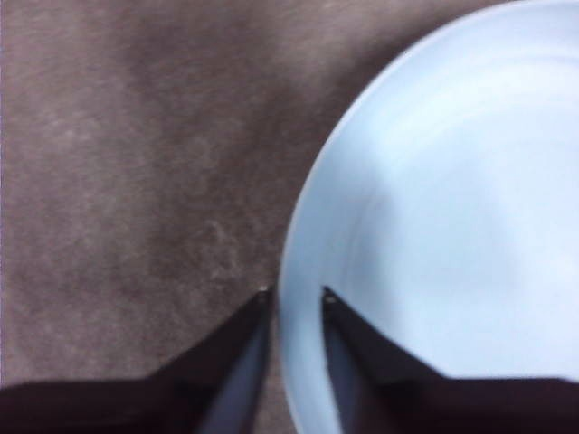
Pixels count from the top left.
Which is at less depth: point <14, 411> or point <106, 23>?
Point <14, 411> is closer to the camera.
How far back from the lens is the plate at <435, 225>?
Estimated at 16.1 centimeters.
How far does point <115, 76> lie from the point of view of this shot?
It's about 16.8 centimeters away.
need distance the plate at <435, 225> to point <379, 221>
The distance is about 2.2 centimeters.
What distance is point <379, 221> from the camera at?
The depth is 16.0 centimeters.
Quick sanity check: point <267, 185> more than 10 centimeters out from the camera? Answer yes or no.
Yes.
